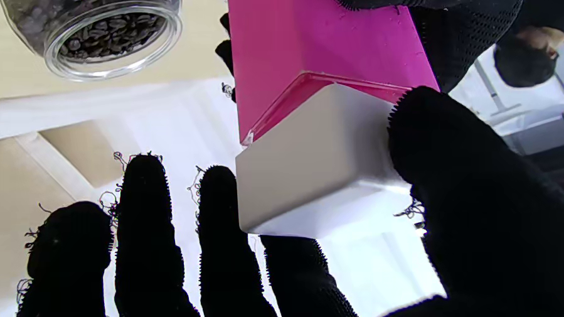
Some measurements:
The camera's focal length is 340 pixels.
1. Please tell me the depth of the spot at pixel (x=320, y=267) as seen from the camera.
4.9 inches
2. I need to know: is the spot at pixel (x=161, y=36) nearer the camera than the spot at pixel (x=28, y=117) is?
yes
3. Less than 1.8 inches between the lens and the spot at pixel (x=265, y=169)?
no
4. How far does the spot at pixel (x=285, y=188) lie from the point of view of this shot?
3.9 inches
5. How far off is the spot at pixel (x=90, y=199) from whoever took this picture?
19.5 inches
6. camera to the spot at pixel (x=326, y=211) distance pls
4.0 inches
